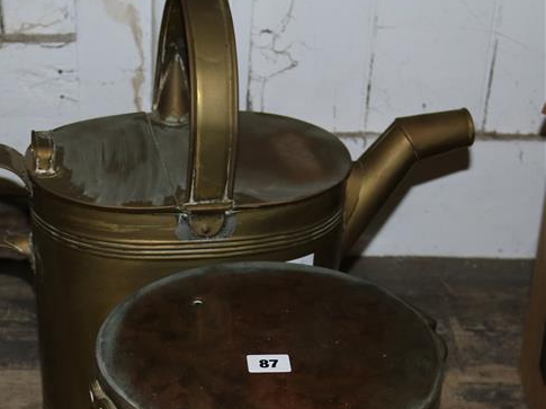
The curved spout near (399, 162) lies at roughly 1.67 metres from the camera.
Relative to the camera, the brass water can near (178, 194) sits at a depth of 1.53 metres.
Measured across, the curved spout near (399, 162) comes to 0.04 metres.
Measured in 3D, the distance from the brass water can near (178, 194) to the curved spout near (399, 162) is 0.25 metres.
